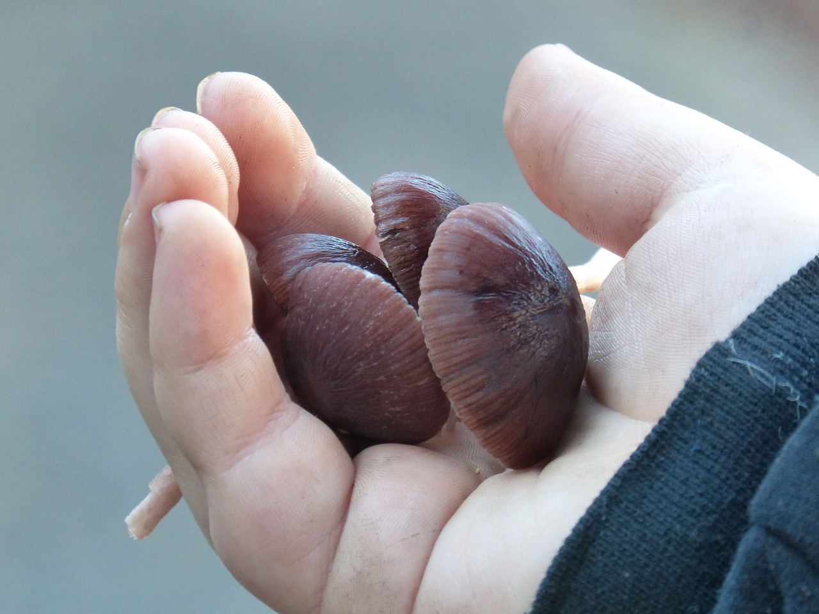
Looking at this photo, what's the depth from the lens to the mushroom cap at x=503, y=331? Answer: around 4.3 in
